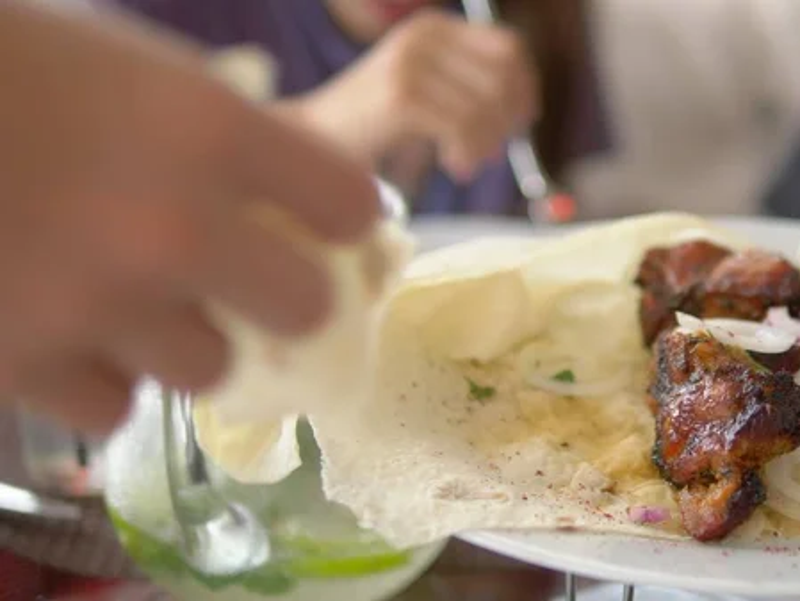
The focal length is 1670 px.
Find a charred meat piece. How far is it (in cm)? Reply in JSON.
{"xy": [720, 428], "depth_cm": 55.4}
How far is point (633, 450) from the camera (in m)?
0.584
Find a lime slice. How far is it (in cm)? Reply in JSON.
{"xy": [334, 555], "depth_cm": 53.8}
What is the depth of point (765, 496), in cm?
54.8
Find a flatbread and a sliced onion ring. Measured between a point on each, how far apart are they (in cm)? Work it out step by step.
Flatbread: at (515, 425), depth ≈ 60.3 cm
Sliced onion ring: at (740, 334), depth ≈ 59.9 cm
Gap across the image ≈ 8.7 cm
Depth gap = 60.3 - 59.9 = 0.4 cm
Total distance = sqrt(gap across the image^2 + depth gap^2) = sqrt(8.7^2 + 0.4^2) = 8.7 cm
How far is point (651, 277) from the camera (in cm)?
66.6
